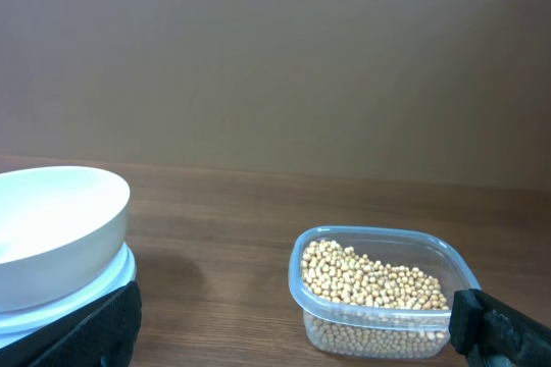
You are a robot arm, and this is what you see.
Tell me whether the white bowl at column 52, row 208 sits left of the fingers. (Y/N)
Y
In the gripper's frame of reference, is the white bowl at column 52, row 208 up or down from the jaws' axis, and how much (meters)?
0.101m down
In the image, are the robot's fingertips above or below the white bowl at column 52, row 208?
below
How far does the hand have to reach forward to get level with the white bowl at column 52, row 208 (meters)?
0.237m
